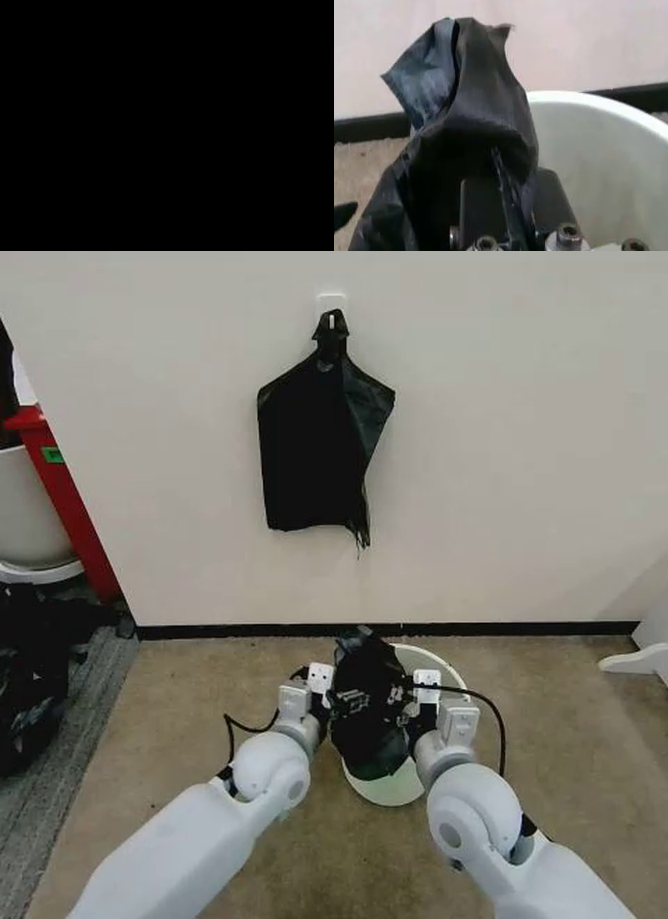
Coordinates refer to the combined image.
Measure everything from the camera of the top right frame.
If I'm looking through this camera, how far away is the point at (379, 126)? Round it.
25 inches
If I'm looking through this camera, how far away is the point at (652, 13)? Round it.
20 inches
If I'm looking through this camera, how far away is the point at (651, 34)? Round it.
21 inches
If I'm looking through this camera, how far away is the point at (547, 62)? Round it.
22 inches
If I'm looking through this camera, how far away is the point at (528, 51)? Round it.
22 inches
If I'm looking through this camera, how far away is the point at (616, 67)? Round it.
22 inches
